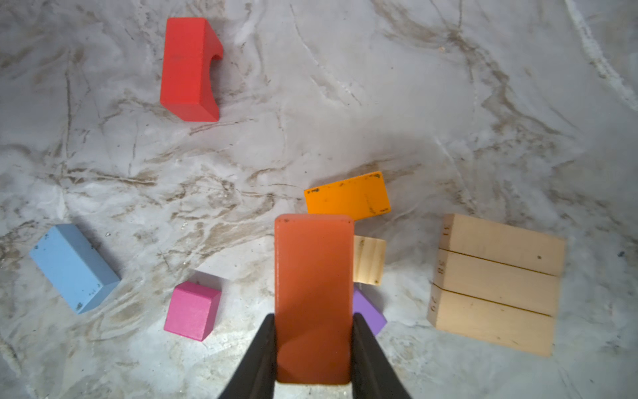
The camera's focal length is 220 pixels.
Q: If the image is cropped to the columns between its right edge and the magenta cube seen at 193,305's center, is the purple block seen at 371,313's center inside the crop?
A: yes
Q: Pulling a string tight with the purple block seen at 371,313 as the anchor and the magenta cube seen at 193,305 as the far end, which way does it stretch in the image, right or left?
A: left
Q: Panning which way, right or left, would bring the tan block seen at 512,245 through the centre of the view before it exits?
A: right
